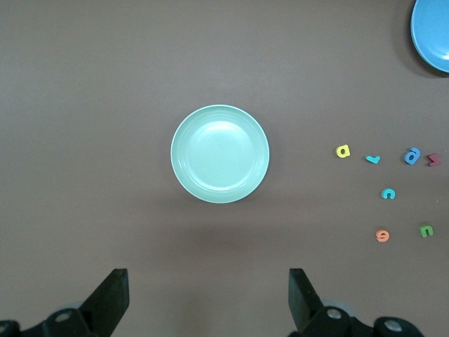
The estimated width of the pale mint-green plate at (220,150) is 19.6 centimetres.
